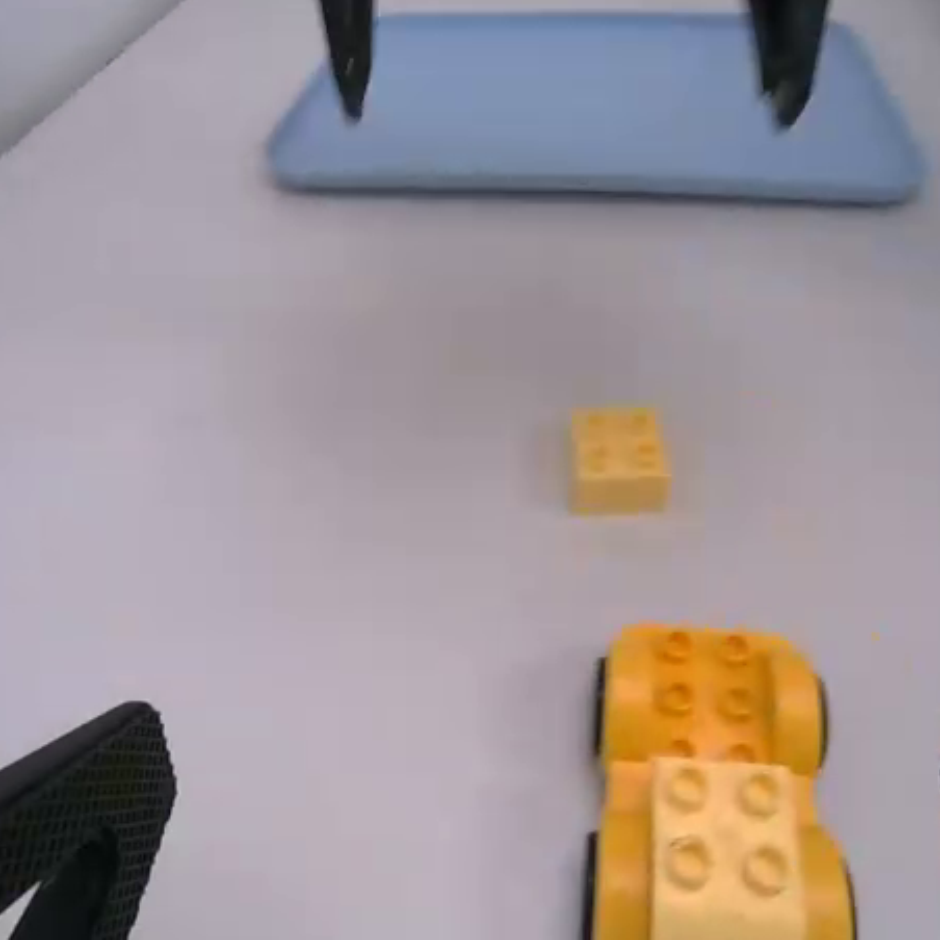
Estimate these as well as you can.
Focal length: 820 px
[request] How far should I advance the hand so its fingertips are level with the pale yellow block at pixel (726, 866)?
[reply] 4.6 cm
[request] Shift needed to aim at the pale yellow block at pixel (726, 866), excluding any forward motion?
[reply] 3.6 cm to the right and 8.4 cm down
[request] How far in front of the tool tip does the studded yellow brick at pixel (618, 456) sit along the tool axis, ignoring sideways offset?
[reply] 18.6 cm
[request] lateral offset of the studded yellow brick at pixel (618, 456) from the gripper fingers?
[reply] 2.1 cm to the right
